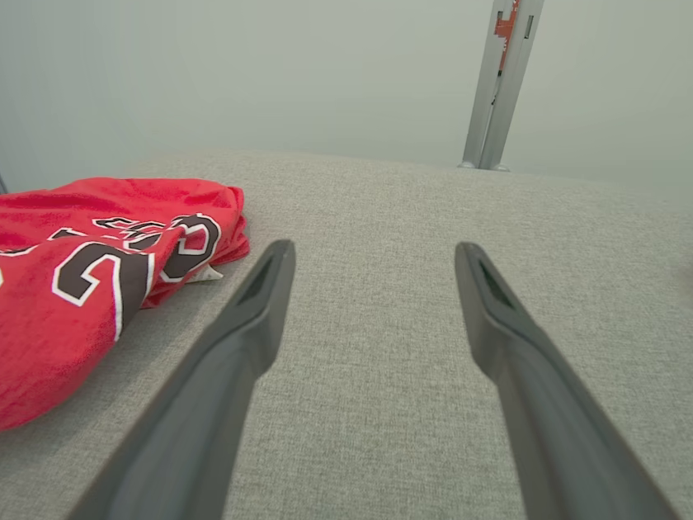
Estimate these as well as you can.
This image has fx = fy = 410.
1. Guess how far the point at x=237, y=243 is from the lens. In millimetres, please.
Approximately 278 mm.
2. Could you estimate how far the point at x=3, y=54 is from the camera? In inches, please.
Estimated at 27.2 in.
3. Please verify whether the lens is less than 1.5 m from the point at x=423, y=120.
Yes
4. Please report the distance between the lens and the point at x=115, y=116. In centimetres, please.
Approximately 75.0 cm.
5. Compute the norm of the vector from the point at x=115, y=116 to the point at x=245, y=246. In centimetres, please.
I get 64.5 cm.
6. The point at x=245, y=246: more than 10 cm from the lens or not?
Yes
